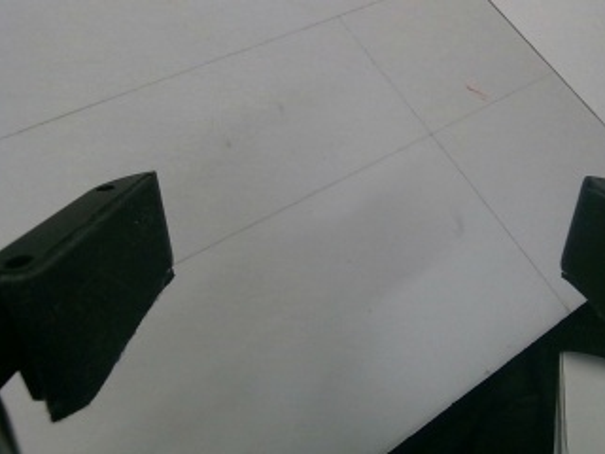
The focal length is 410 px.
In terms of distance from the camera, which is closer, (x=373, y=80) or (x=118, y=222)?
(x=118, y=222)

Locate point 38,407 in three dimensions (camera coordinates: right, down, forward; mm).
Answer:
(-93, 64, 153)

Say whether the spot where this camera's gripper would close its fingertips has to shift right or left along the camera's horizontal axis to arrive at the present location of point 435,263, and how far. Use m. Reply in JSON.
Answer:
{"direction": "right", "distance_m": 0.040}

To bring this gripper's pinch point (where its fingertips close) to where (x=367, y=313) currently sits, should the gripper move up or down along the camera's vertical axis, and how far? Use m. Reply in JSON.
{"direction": "down", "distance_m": 0.030}

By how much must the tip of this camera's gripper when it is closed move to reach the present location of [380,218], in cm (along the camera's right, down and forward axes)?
(1.6, -1.0, 7.6)

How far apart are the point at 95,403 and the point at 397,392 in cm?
11.3

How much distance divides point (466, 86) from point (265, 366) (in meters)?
0.179

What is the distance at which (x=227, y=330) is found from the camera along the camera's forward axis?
0.166 m

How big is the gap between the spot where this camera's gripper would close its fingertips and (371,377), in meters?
0.073

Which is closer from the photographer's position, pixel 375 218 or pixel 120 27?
pixel 375 218

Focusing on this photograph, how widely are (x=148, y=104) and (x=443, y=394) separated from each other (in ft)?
0.616

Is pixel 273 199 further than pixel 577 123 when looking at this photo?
No

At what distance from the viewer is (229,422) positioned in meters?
0.153

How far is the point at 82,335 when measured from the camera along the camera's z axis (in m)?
0.065

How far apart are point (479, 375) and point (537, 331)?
0.035 m

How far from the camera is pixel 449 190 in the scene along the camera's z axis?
0.639 feet

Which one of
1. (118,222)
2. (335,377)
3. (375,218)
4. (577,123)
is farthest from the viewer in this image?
(577,123)

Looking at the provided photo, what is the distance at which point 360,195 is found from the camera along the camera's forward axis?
0.628 ft

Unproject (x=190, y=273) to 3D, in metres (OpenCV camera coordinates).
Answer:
(-0.046, 0.019, 0.174)

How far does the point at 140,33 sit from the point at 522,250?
223mm

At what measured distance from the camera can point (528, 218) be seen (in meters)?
0.191

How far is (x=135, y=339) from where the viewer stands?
0.161 m

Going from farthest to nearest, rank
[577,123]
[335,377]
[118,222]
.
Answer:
[577,123] > [335,377] > [118,222]

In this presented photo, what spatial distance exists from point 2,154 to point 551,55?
0.292 meters

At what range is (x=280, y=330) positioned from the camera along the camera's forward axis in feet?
0.546

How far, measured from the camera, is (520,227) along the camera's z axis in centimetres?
18.9

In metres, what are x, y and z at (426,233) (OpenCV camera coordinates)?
(0.058, 0.003, 0.185)
